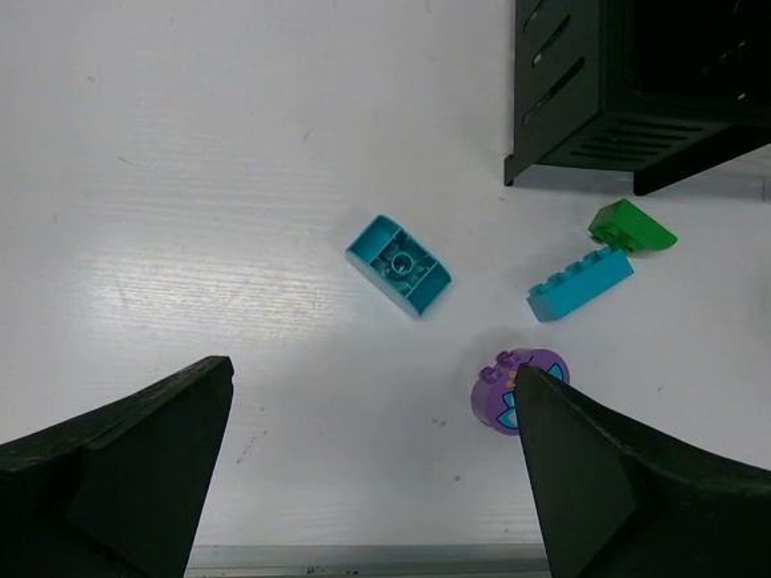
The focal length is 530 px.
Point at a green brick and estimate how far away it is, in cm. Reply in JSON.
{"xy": [621, 225], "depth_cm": 34.7}
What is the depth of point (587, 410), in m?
0.103
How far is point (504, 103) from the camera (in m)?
0.371
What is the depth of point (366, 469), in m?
0.350
